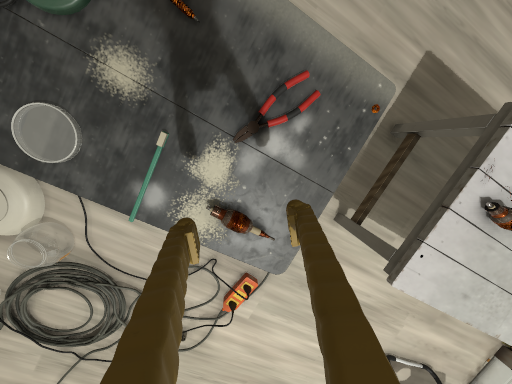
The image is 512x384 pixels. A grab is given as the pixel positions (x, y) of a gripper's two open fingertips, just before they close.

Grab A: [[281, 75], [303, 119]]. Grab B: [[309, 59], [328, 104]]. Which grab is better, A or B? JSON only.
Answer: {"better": "A", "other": "misses"}

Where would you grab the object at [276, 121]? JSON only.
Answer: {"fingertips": [[271, 85], [285, 127]]}

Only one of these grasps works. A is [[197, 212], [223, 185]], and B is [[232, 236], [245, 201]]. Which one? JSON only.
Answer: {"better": "B", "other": "off_balance"}

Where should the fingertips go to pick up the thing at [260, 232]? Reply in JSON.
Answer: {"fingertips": [[235, 233], [249, 209]]}

